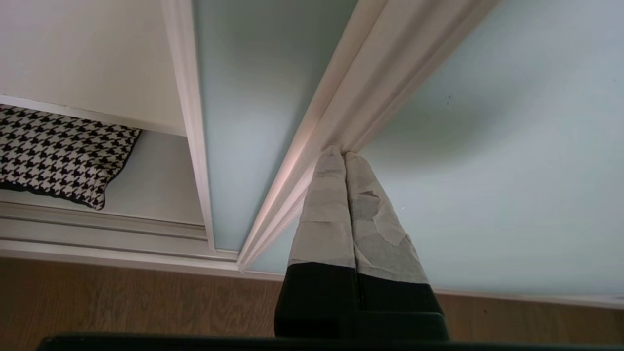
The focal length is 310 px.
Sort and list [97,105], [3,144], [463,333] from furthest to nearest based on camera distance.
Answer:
1. [463,333]
2. [3,144]
3. [97,105]

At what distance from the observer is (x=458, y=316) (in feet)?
3.34

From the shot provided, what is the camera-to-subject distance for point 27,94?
28.3 cm

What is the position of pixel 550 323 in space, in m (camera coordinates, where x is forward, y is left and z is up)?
(1.126, -0.863, -0.533)

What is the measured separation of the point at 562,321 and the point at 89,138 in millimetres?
1594

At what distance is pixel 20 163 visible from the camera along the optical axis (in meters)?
0.58

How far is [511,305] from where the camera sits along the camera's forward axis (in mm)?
1102

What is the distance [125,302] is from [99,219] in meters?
0.21

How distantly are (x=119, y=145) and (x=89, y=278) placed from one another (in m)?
0.33

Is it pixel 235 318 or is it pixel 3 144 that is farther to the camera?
pixel 235 318

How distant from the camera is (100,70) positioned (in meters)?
0.31

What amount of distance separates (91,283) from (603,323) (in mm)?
1742

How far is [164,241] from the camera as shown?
73.7 cm

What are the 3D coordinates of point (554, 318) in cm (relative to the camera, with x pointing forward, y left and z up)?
(114.2, -88.9, -52.3)

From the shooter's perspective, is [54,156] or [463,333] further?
[463,333]

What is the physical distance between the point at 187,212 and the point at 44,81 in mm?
515

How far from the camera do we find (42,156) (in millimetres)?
587

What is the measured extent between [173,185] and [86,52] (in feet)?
1.66

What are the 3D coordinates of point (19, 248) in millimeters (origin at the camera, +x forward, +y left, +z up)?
(647, 617, -149)

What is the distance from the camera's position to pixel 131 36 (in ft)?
1.11

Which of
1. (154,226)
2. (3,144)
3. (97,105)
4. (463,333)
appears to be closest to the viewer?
(97,105)

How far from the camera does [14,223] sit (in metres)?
0.66

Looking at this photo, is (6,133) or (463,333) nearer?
(6,133)
